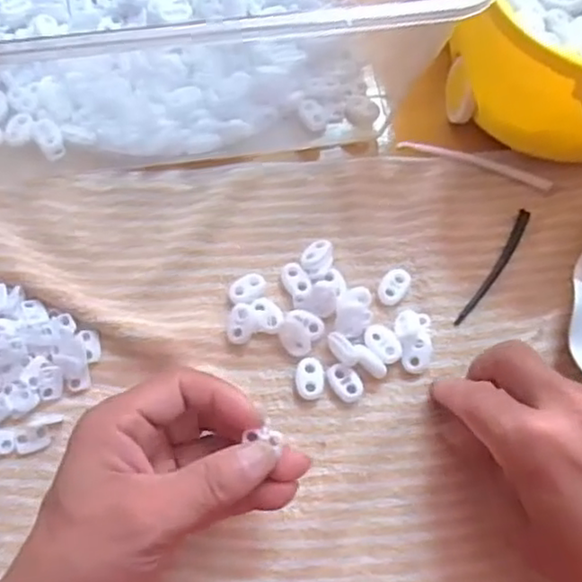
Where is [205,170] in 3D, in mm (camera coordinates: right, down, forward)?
(-53, -75, 405)

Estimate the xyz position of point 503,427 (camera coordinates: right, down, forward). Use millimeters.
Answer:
(90, 58, 290)

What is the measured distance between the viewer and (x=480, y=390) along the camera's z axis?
0.323 m

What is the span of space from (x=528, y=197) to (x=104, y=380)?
0.908 feet

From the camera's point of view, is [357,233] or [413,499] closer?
[413,499]

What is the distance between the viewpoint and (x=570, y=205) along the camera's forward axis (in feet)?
1.355

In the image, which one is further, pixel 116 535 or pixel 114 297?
pixel 114 297

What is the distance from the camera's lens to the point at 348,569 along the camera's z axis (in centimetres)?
33.3

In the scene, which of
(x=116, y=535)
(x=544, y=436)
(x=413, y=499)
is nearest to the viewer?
(x=116, y=535)

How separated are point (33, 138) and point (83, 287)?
0.097 metres

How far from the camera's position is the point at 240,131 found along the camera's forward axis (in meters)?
0.403

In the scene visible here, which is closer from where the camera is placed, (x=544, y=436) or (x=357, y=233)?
(x=544, y=436)

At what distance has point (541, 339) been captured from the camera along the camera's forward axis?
1.245 feet

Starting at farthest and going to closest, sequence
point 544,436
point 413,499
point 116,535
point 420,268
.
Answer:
point 420,268
point 413,499
point 544,436
point 116,535

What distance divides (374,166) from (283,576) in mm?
237

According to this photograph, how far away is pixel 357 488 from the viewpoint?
1.135ft

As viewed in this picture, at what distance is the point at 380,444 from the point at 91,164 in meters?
0.237

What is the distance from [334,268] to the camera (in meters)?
0.383

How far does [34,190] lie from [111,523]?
0.221 m

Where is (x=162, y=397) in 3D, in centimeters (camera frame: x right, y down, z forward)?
(-5.7, 4.7, 28.9)

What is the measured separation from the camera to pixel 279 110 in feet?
1.334

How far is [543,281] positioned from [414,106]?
15.6 centimetres

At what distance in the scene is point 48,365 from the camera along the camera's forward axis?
35.1 cm
